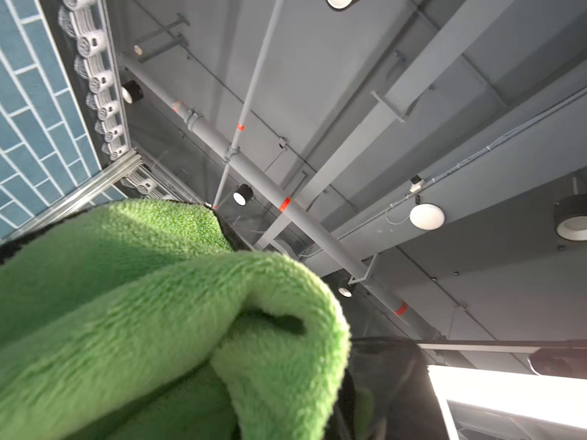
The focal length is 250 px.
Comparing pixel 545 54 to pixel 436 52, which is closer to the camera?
pixel 436 52

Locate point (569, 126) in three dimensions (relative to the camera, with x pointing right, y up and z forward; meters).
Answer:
(1.321, 0.419, 1.319)

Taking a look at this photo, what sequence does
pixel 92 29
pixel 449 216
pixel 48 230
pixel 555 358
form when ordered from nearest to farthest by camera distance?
pixel 48 230 → pixel 555 358 → pixel 92 29 → pixel 449 216

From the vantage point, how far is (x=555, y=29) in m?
1.47

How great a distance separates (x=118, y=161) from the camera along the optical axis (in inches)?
28.90

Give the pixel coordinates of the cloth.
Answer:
(122, 305)

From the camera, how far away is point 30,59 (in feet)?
1.28

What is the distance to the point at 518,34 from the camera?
1541 millimetres

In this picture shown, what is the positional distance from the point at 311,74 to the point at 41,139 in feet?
6.71

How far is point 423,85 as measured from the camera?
1467mm

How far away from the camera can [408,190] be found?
6.758 ft

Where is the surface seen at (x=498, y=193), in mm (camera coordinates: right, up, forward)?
(1283, 151, 1661)

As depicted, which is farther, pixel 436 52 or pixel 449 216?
pixel 449 216

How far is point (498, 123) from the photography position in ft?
5.23

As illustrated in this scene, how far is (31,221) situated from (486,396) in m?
1.14

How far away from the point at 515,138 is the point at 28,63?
1945mm

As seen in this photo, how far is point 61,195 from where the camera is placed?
2.057ft

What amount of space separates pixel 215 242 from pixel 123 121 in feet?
2.56
